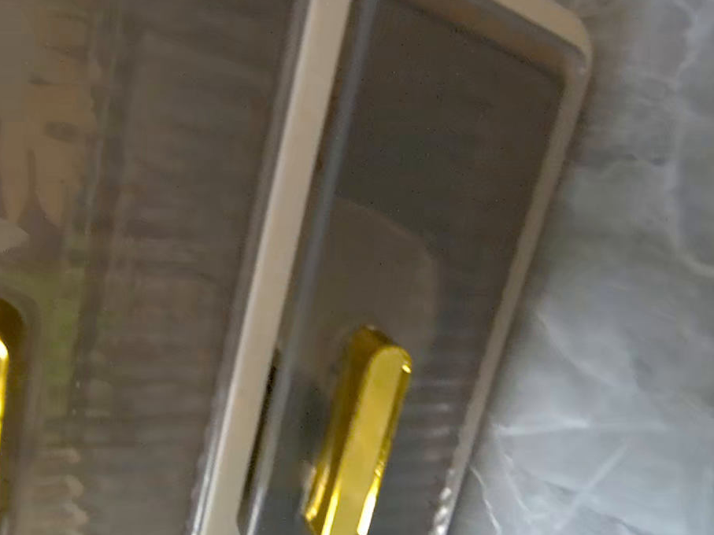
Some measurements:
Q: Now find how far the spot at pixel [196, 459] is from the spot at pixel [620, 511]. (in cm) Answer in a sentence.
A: A straight line from the spot at pixel [620, 511] to the spot at pixel [196, 459] would be 10.1 cm long.
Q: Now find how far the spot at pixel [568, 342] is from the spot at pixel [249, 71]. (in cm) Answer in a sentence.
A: A straight line from the spot at pixel [249, 71] to the spot at pixel [568, 342] would be 10.6 cm long.
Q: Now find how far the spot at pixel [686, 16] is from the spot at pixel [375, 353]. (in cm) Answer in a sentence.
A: A straight line from the spot at pixel [375, 353] to the spot at pixel [686, 16] would be 10.4 cm long.
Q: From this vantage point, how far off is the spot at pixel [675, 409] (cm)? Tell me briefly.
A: The depth of the spot at pixel [675, 409] is 12.8 cm.
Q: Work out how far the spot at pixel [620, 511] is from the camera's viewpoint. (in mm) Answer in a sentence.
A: In camera coordinates, the spot at pixel [620, 511] has a depth of 134 mm.
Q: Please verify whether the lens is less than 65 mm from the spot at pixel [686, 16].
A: No.
